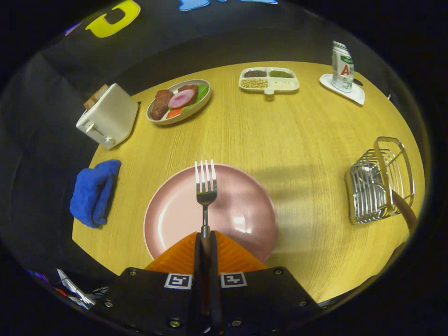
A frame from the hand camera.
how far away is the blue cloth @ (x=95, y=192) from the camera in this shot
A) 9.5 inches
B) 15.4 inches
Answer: A)
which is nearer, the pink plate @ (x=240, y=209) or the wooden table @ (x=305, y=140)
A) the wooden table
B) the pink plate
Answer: B)
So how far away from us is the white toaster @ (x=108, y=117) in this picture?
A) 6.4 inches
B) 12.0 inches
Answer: B)
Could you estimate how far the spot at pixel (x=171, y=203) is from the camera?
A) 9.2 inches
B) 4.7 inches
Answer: A)
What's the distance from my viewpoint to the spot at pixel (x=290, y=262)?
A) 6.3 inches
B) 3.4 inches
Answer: A)
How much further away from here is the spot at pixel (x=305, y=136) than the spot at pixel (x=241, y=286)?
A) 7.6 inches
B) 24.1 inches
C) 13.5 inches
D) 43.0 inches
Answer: A)
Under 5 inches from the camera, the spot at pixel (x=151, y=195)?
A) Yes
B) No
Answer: B)
